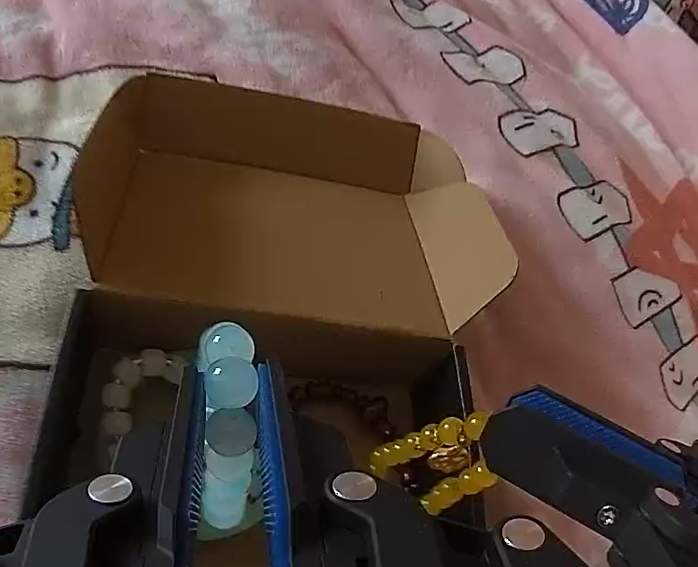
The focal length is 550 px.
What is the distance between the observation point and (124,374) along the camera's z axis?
181 millimetres

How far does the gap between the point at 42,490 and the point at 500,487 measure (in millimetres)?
183

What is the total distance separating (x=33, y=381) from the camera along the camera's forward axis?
0.178 meters

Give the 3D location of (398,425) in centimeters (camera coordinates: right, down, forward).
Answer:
(2.3, 6.0, 22.8)

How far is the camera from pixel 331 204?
10.36 inches

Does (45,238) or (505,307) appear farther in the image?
(505,307)

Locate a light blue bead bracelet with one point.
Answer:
(227, 350)

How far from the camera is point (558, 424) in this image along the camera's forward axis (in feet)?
0.390

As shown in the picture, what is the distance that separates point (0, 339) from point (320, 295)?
12.8cm

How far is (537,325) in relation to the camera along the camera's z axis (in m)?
0.280

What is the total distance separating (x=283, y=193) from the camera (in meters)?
0.257

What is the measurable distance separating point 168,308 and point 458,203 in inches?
5.87

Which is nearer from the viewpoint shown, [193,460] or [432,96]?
[193,460]

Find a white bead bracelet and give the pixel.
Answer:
(123, 399)

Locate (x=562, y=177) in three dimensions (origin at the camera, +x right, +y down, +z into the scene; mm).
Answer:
(145, -67, 342)

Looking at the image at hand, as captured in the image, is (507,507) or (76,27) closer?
(507,507)

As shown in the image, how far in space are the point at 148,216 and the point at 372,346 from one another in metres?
0.105

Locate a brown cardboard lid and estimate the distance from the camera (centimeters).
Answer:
[283,194], 25.7 centimeters

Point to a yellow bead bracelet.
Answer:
(444, 439)

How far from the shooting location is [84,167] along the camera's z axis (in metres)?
0.174

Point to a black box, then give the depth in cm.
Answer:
(459, 399), 20.5 cm

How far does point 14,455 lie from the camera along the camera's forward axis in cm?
16.1
